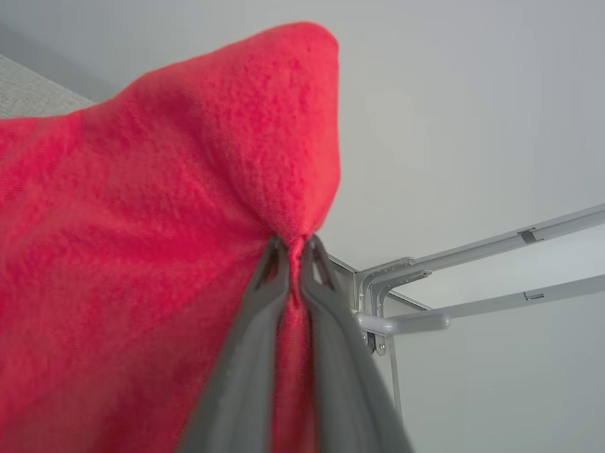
Along the viewing direction, how far away is the garment at x=75, y=252?
(a) 12.9 cm
(b) 7.1 cm
(c) 3.9 cm
Answer: (a)
Please give distance of the garment at x=75, y=252 from the spot at pixel x=420, y=230.
(a) 75.3 cm
(b) 7.1 cm
(c) 15.6 cm
(d) 34.3 cm
Answer: (a)
Which sits closer to the camera, the spot at pixel x=588, y=298 or the spot at pixel x=560, y=146, in this frame?
(a) the spot at pixel x=560, y=146
(b) the spot at pixel x=588, y=298
Answer: (a)
Let me know the depth of the spot at pixel x=439, y=129.
(a) 97.2 cm
(b) 52.2 cm
Answer: (b)
If you measured straight from the pale wall at x=502, y=89 to the spot at pixel x=431, y=219 with a ruler, what would you get?
(a) 18.7 cm
(b) 60.2 cm
(c) 33.5 cm
(d) 10.4 cm
Answer: (c)
How far does the pale wall at x=502, y=89 lie from the point of view of this shot?
(a) 25.0 cm
(b) 155.2 cm
(c) 84.4 cm
(d) 46.0 cm
Answer: (d)
